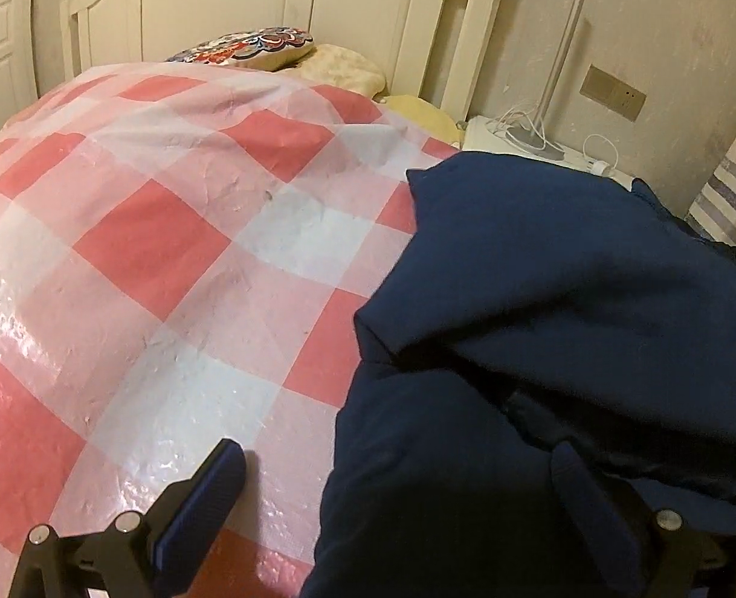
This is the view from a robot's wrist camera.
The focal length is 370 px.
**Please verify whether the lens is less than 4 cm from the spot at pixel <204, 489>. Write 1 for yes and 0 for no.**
0

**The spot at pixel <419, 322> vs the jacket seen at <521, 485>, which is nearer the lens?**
The jacket seen at <521, 485>

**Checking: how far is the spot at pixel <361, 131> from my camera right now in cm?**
25.5 cm

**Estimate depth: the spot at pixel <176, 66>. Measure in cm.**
24.2 cm

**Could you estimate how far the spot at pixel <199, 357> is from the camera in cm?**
13.2 cm

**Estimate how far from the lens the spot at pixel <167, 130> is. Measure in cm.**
17.6 cm

